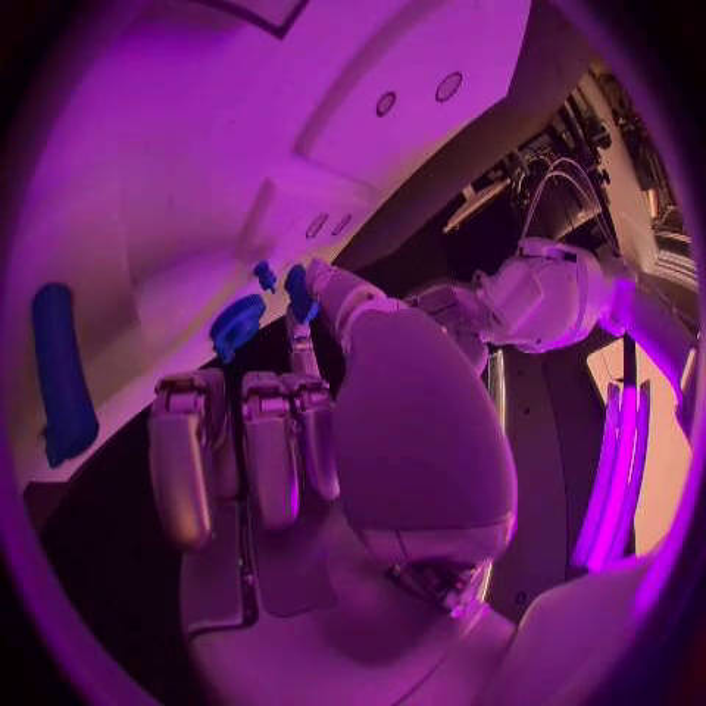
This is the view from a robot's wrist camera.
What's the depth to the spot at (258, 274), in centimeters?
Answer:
Approx. 14.3 centimeters
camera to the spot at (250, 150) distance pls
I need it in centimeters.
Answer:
Approx. 6.0 centimeters
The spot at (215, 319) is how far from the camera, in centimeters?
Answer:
Approx. 17.1 centimeters
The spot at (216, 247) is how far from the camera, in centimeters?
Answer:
Approx. 9.4 centimeters
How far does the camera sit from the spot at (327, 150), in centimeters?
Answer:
Approx. 8.8 centimeters
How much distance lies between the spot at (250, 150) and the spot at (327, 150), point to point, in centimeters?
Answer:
Approx. 4.6 centimeters
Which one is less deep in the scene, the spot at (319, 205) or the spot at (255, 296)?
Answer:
The spot at (319, 205)
